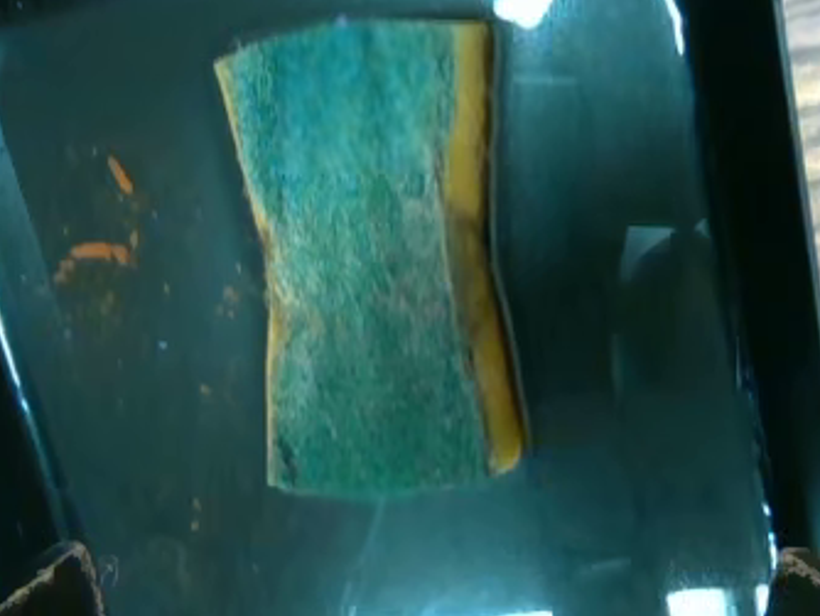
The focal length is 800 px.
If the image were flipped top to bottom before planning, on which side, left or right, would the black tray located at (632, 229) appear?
right
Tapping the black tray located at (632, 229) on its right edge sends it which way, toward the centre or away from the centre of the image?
toward the centre
